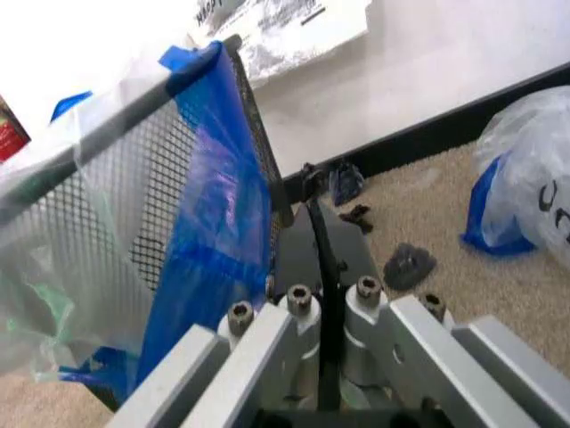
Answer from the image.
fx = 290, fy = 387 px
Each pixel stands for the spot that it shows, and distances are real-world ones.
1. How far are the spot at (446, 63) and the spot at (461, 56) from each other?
~0.8 inches
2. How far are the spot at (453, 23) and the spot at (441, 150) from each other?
~5.8 inches
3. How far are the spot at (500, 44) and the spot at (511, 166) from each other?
~8.6 inches
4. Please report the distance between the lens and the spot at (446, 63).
~17.2 inches
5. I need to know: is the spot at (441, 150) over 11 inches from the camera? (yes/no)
Yes
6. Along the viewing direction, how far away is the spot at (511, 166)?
~10.8 inches
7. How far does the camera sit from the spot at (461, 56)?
~16.9 inches
